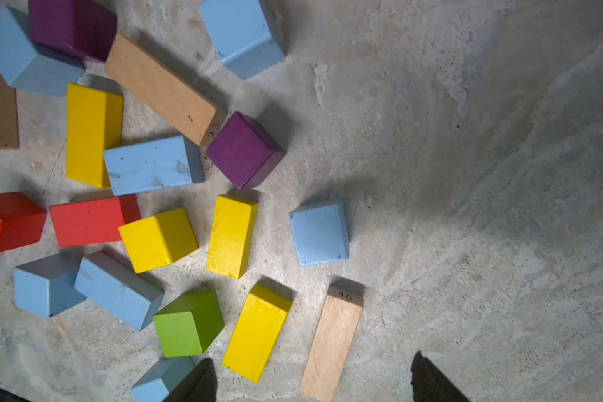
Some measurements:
1. If you swept your eyes down from the top edge of the picture, which of the blue bar at x=152, y=166 or the yellow bar at x=231, y=235 would you come to first?
the blue bar
2. To widen the gap between the blue bar at x=152, y=166 and the lone cube at x=319, y=233, which way in the picture should the blue bar at x=152, y=166 be slid, right or left?
left
3. An arm moving in from the image's right side grabs the first object it reaches horizontally. Which is it, the blue bar at x=152, y=166 or the purple cube at x=245, y=150?
the purple cube
4. If the image is revealed gradually from the bottom up, which of the yellow bar at x=231, y=235 or the purple cube at x=245, y=150 appears last?
the purple cube
5. In image coordinates where y increases downward, which object has the bigger y value: the tan bar at x=332, y=340 or the purple cube at x=245, y=150?
the tan bar
6. From the camera's view, which way should the yellow bar at x=231, y=235 be slid if it is meant to get closer to the tan bar at x=332, y=340 sideways: right or left?
right
